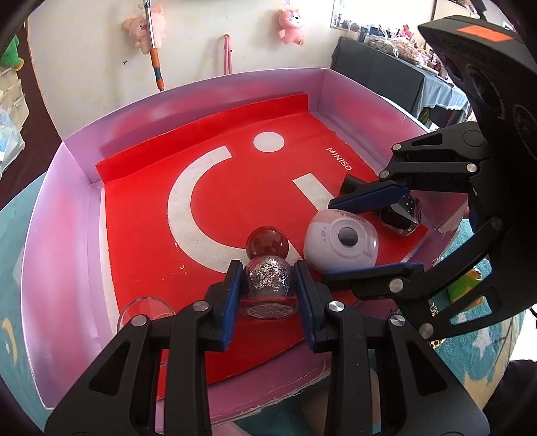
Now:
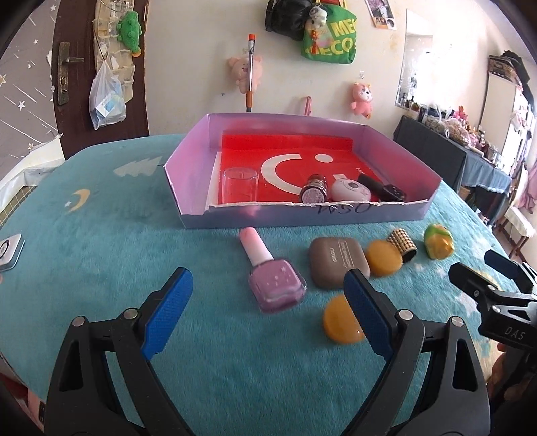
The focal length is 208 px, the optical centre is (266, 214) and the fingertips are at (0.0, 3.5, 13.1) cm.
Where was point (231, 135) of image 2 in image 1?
[111, 158]
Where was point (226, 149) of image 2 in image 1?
[109, 184]
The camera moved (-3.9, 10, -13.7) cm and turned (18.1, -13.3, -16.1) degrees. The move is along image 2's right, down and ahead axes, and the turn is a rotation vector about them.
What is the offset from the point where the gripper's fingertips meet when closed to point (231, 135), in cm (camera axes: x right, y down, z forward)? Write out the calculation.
Match in image 1: (111, 158)
Lens distortion: too large to triangulate
Estimated depth ~ 33.1 cm
Right of the camera ~ -5.9 cm
Down from the camera ~ -13.3 cm
Offset = (right, down, depth) - fingertips = (-5.9, -13.3, 33.1) - (0.0, 3.5, 13.1) = (-5.9, -16.8, 20.0) cm
Between the fingers? no
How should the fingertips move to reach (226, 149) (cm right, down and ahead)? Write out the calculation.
Match in image 1: (109, 184)
Lens distortion: too large to triangulate
Estimated depth ~ 33.9 cm
Right of the camera ~ -6.9 cm
Down from the camera ~ -11.0 cm
Offset = (right, down, depth) - fingertips = (-6.9, -11.0, 33.9) - (0.0, 3.5, 13.1) = (-6.9, -14.5, 20.8) cm
Between the fingers? no
